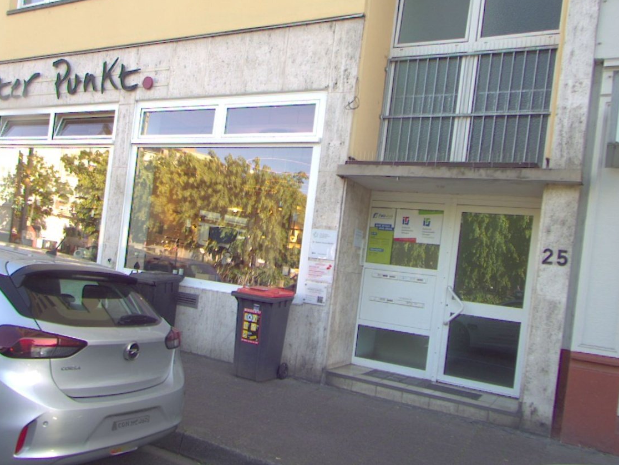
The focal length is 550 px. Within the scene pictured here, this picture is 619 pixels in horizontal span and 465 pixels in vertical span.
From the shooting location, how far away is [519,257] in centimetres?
663

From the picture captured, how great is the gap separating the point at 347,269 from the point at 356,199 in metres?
0.86

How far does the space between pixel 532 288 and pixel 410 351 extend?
2.22 metres

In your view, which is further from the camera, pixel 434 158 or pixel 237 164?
pixel 237 164

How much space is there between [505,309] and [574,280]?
3.53ft

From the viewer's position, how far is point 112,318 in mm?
3341

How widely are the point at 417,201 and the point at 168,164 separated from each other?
887 centimetres

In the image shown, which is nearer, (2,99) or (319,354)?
(319,354)

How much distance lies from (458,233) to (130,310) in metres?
4.46

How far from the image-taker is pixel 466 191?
6713 millimetres

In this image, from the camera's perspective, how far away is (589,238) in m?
5.63

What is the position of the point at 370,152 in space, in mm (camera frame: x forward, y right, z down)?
(7309, 775, -991)

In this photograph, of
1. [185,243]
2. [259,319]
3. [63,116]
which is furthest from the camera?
[185,243]

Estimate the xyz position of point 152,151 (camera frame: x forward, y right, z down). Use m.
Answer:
(8.72, -2.54, -1.25)

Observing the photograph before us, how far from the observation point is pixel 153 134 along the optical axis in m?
8.73

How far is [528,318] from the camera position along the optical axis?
6.51 m

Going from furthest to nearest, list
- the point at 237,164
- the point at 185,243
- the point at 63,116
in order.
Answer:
the point at 185,243 > the point at 237,164 > the point at 63,116

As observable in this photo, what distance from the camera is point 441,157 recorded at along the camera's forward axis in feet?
23.4

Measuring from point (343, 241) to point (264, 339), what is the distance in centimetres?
150

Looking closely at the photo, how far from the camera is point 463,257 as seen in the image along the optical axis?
692 centimetres

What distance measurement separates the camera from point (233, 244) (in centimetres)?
3008

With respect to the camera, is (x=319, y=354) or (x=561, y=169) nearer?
(x=561, y=169)

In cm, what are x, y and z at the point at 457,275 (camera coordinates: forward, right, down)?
(691, 181, 52)
